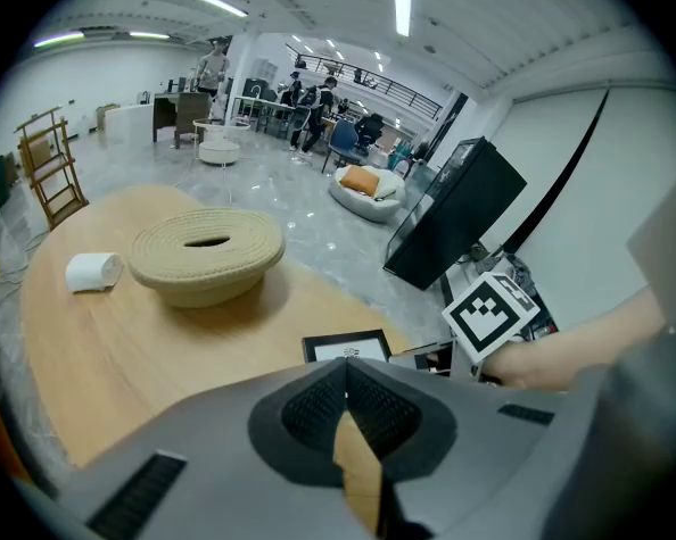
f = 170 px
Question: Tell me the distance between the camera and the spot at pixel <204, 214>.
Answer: 23 centimeters

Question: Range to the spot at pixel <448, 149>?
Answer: 284 centimeters

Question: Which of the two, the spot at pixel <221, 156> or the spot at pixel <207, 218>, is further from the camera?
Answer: the spot at pixel <221, 156>

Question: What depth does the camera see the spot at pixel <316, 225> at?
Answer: 134 centimeters

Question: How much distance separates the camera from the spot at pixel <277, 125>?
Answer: 346 centimeters

